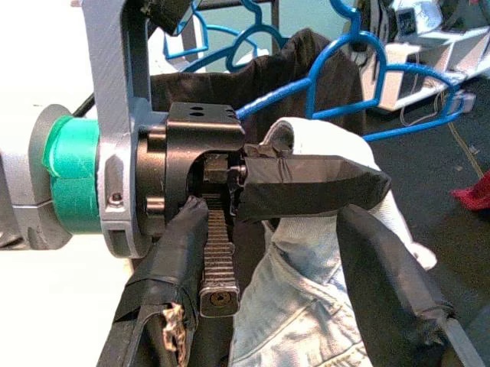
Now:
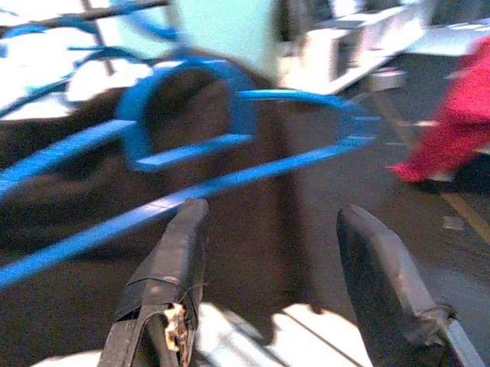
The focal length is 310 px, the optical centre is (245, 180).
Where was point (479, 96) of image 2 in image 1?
out of view
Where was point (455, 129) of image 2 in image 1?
out of view
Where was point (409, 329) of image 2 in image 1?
on the gripper
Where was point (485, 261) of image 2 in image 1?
out of view
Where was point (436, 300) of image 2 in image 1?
on the gripper
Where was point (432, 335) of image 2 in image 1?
on the gripper
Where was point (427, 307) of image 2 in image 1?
on the gripper
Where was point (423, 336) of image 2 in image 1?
on the gripper
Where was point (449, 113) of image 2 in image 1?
out of view
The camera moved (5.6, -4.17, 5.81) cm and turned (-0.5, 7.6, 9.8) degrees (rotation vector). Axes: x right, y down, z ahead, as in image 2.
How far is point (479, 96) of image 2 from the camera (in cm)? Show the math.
Match in image 1: out of view, so can't triangulate
Estimated depth ≈ 94.6 cm
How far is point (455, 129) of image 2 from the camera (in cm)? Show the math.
Match in image 1: out of view, so can't triangulate
Estimated depth ≈ 98.1 cm
